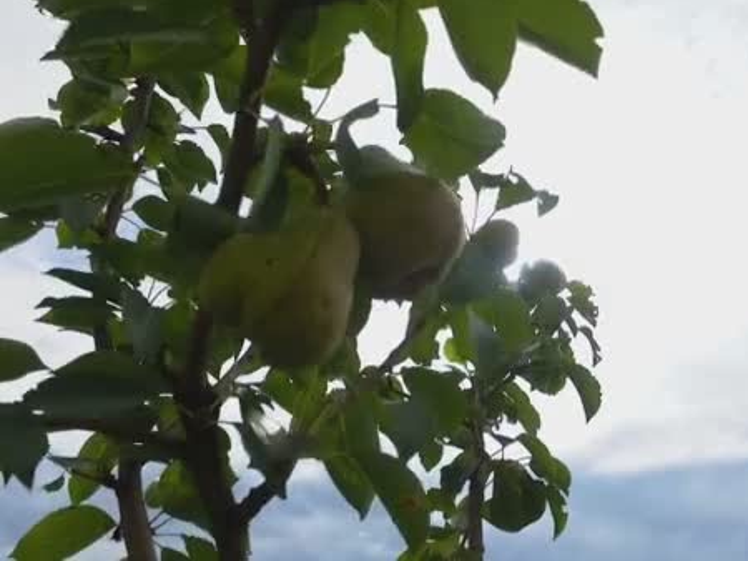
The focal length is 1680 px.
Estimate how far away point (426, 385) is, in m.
0.92
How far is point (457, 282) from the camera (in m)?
0.83
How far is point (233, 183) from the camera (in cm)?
72.7
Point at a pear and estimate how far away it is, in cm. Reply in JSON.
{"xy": [288, 287], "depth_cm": 74.7}
